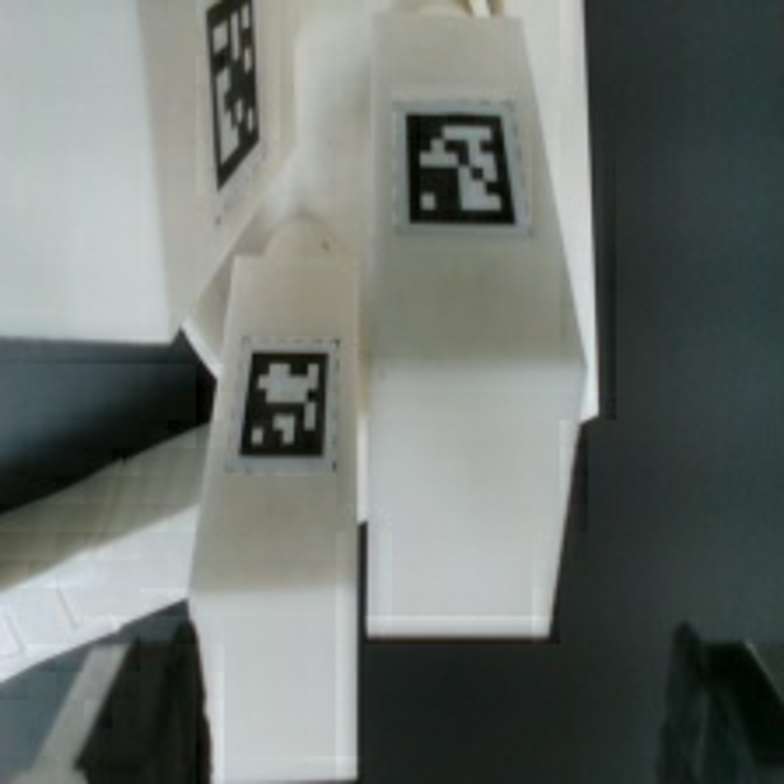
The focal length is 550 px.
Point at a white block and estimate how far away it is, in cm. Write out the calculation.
Pixel: (274, 582)
Edges: (204, 502), (355, 502)
Span in pixels = 355 − 204 = 151 px
Physical span ≈ 3.3 cm
Distance from the camera = focal length × physical span / span in pixels = 550 × 3.3 / 151 = 12.0 cm
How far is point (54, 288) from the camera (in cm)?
8.9
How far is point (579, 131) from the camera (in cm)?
15.2
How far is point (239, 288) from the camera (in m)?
0.149
